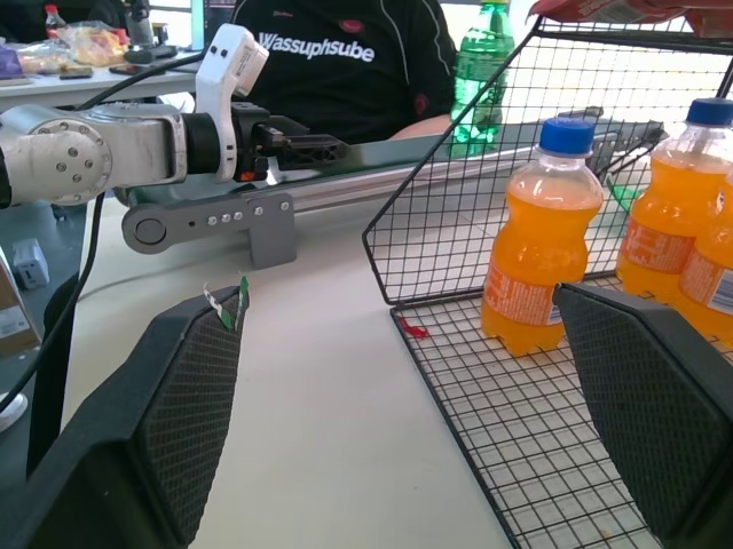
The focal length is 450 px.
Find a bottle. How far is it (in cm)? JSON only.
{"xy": [553, 193], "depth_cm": 27.8}
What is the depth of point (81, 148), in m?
0.30
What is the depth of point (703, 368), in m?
0.06
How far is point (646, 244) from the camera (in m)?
0.35
